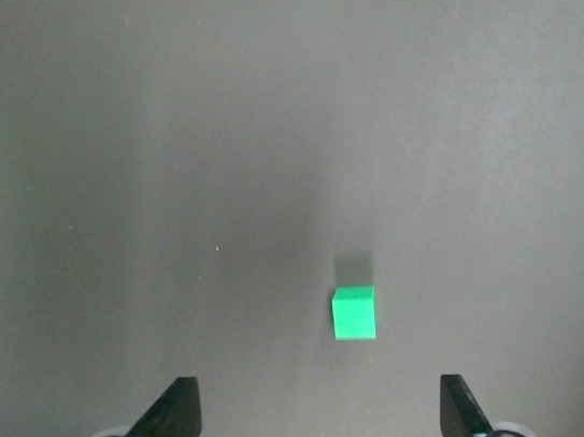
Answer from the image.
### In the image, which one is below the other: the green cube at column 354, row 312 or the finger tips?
the finger tips

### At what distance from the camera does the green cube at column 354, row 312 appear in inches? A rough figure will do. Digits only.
14

